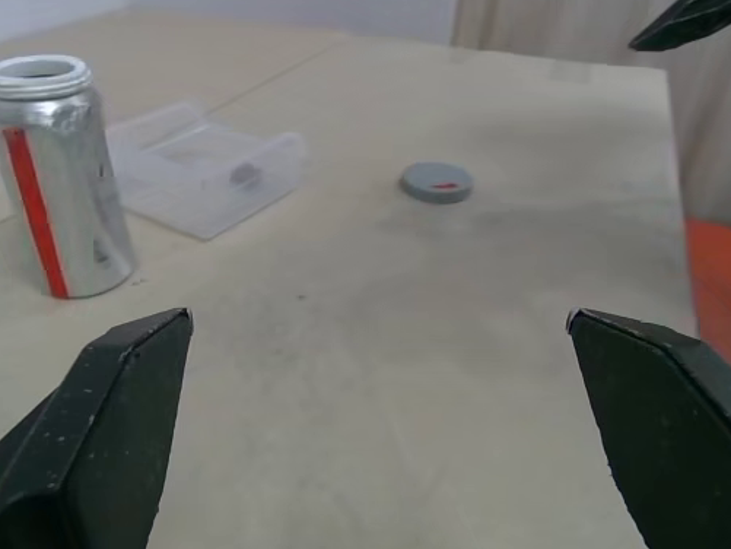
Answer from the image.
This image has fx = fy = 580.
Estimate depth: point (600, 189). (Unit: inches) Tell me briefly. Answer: The camera is 16.5 inches from point (600, 189).
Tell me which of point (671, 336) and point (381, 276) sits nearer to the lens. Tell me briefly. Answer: Point (671, 336), I think.
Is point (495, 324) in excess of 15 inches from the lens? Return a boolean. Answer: False
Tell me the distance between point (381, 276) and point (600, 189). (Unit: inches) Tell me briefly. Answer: Roughly 7.9 inches.
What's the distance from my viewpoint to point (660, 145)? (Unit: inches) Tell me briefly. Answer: Maybe 19.7 inches.
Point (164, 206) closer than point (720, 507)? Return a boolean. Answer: False
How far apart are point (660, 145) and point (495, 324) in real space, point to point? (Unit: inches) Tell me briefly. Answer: roughly 12.4 inches
